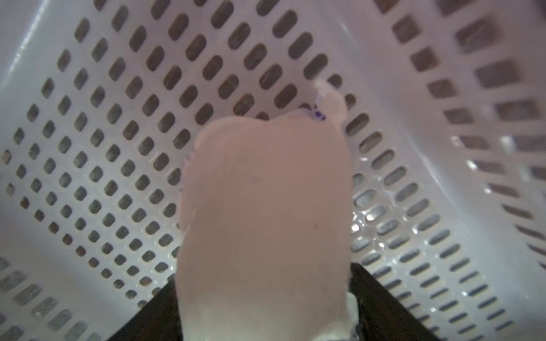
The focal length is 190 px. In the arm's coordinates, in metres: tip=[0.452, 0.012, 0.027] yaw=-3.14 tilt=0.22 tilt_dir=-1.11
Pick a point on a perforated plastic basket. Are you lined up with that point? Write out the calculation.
Perforated plastic basket: at (118, 118)
Spot straight below the gripper: (273, 258)
Error right in the picture: about -0.075 m
Error up in the picture: about 0.070 m
Picture right, in the arm's axes = (cos(yaw), sin(yaw)) = (cos(-3.14), sin(-3.14)) = (-1.000, -0.002)
Picture up, in the arm's axes = (-sin(yaw), cos(yaw)) = (0.002, -1.000)
Move = error right * picture right + error up * picture up = -0.075 * (-1.000, -0.002) + 0.070 * (0.002, -1.000) = (0.075, -0.070) m
New position = tip + move = (0.452, 0.012) + (0.075, -0.070) = (0.527, -0.058) m
Length of the move = sqrt(0.075^2 + (-0.070)^2) = 0.103 m
Lined up (within 0.02 m)? 0.103 >= 0.02, so no
